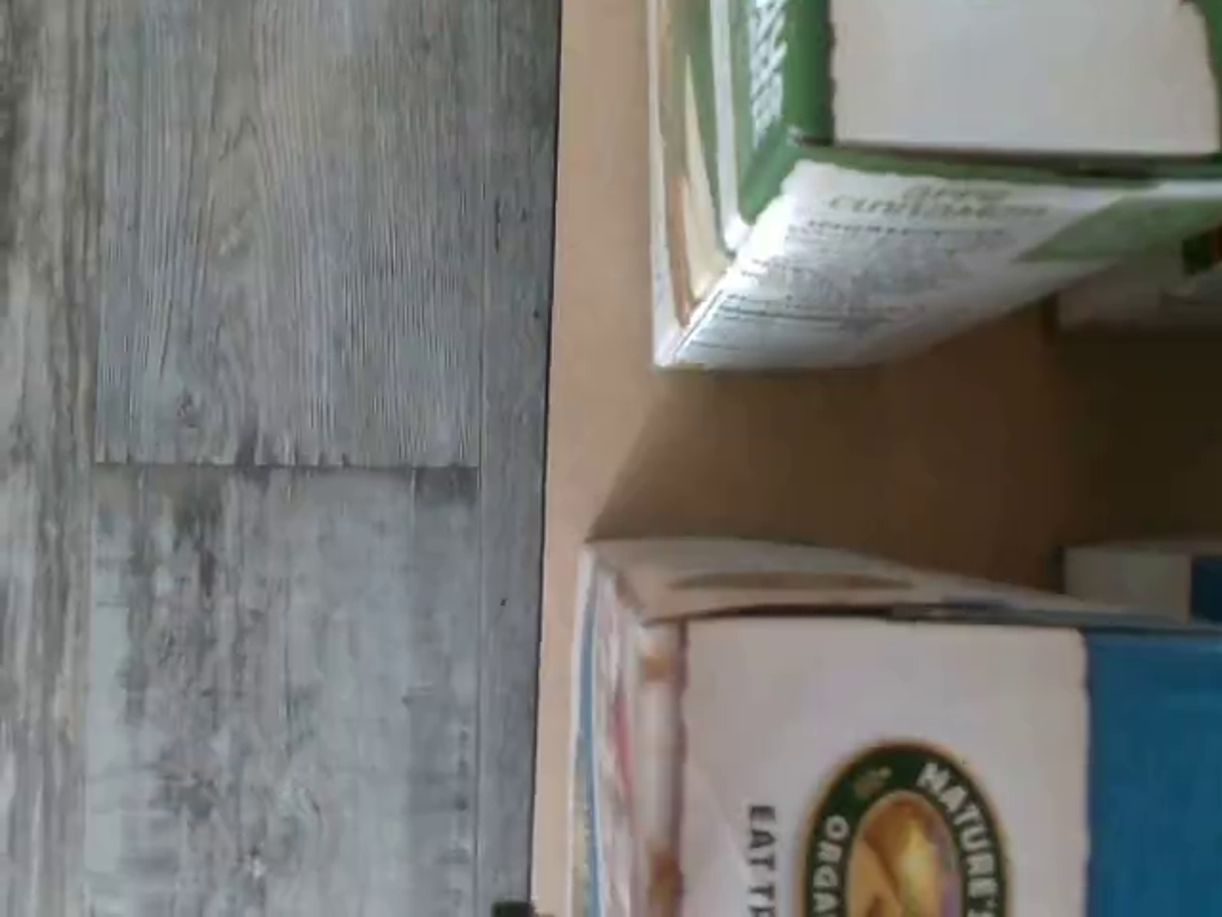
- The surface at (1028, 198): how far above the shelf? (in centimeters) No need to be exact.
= 19
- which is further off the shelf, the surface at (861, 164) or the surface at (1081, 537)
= surface at (861, 164)
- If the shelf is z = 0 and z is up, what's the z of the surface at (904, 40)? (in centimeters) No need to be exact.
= 20
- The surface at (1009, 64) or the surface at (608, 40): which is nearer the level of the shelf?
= surface at (608, 40)
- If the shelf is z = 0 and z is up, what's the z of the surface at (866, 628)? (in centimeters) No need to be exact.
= 20
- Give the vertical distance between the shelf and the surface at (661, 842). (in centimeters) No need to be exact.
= 20
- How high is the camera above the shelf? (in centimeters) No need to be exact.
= 32
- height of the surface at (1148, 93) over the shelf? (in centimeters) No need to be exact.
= 20
